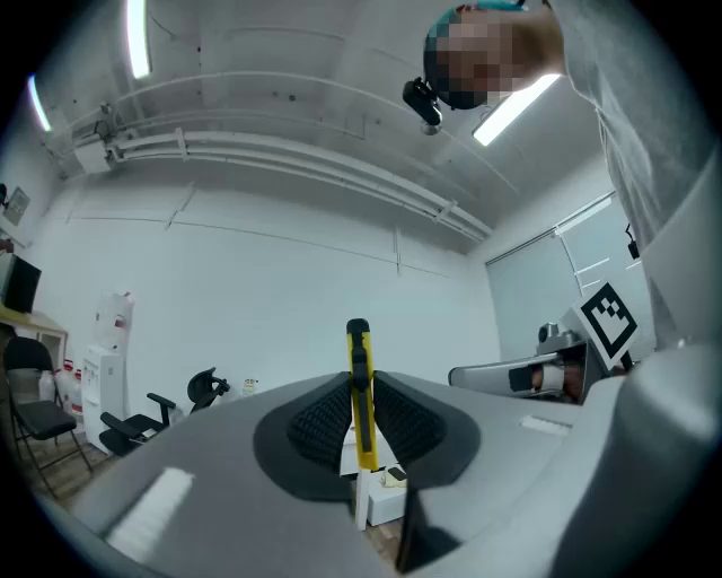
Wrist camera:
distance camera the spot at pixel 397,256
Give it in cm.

Approximately 199 cm.

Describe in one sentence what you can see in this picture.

A wide-angle view of a white-walled room shows a gripper holding a slim yellow and black tool, with chairs and a water dispenser on the left and a person with a blurred face leaning in at the upper right.

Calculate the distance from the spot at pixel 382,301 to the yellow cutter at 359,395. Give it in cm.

~162 cm

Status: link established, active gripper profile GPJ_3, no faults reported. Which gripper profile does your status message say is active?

Profile GPJ_3

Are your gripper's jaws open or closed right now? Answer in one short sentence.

The jaws are closed on an object.

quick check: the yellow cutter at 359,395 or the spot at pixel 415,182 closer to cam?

Pretty sure it's the yellow cutter at 359,395.

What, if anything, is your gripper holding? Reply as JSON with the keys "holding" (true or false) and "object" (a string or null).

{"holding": true, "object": "yellow and black utility knife"}

